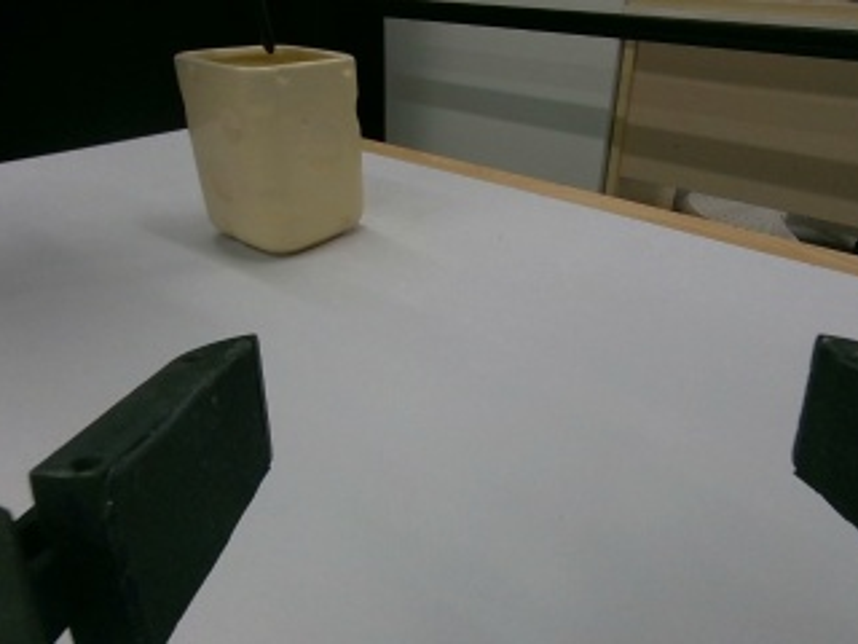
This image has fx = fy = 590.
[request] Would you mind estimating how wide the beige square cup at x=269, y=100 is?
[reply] 9.8 cm
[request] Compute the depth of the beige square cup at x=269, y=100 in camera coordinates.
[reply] 30.7 cm
